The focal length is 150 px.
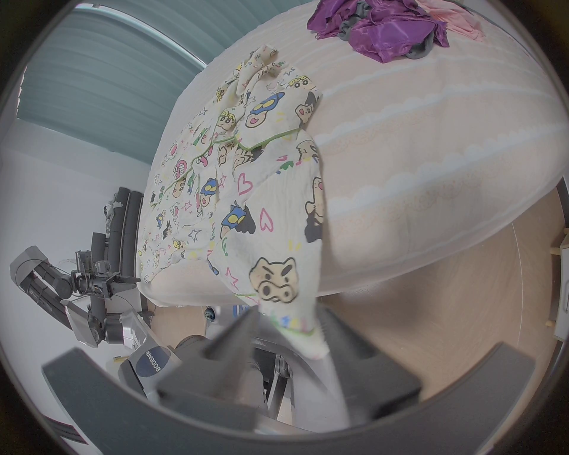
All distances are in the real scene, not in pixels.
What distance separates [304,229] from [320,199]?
0.031m

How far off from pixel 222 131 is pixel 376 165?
25.0cm

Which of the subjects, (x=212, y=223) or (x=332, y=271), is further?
(x=212, y=223)

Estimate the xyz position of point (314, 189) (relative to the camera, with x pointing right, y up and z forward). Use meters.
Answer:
(0.027, 0.034, 0.131)

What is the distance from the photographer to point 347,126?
0.132 metres

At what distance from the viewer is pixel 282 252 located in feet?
0.421

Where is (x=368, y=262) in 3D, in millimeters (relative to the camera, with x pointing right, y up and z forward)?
(66, -27, 109)

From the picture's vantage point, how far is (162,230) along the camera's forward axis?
1.026 feet

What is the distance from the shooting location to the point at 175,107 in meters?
0.774

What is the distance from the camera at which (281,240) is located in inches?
5.13

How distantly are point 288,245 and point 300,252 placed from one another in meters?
0.012

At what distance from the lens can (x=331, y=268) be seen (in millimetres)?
123

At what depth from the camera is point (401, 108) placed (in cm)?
10.5

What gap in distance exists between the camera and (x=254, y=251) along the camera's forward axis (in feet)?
0.475

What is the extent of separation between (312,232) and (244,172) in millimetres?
88

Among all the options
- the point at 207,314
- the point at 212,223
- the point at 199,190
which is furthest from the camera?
the point at 207,314

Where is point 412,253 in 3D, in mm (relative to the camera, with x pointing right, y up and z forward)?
(101, -20, 97)

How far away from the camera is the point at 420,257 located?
0.097m

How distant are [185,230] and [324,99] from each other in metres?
0.279

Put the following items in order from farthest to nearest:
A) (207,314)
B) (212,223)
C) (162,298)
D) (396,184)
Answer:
(207,314) → (162,298) → (212,223) → (396,184)

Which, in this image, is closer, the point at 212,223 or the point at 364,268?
the point at 364,268

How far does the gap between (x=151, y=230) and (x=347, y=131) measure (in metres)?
0.514

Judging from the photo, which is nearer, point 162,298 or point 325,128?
point 325,128
